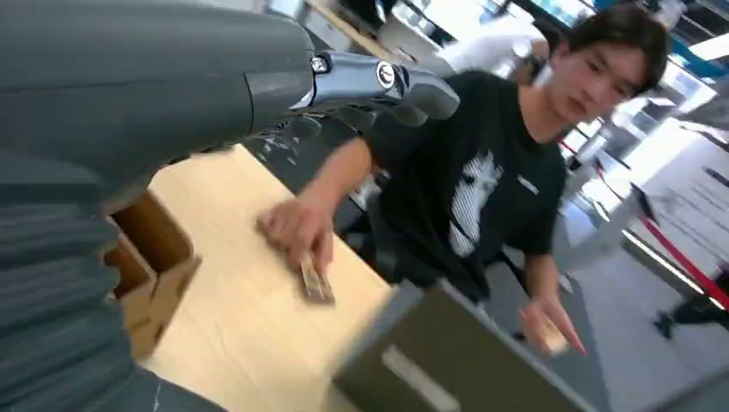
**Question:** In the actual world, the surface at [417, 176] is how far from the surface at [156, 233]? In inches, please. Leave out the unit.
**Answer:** 20.5

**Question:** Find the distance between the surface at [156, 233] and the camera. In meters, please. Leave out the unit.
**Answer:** 0.269

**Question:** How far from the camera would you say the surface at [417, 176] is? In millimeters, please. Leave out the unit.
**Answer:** 721

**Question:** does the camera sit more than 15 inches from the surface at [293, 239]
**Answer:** Yes.

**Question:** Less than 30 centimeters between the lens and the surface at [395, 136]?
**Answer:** No.

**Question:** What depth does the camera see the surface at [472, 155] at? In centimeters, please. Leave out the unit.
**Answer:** 66.6

